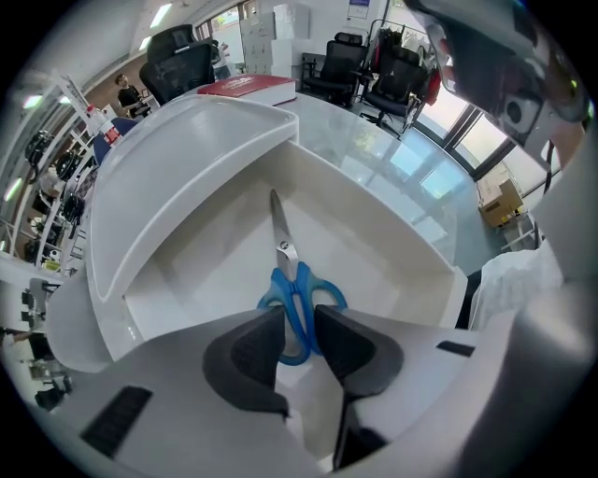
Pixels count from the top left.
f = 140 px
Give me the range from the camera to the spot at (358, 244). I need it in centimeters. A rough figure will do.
13cm.
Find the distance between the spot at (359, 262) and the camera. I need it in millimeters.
122mm.
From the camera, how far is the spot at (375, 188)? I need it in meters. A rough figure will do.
0.18m.
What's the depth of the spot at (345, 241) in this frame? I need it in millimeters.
127mm.
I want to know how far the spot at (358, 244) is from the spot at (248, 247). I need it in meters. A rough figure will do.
0.10m.
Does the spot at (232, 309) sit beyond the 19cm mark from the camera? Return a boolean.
False
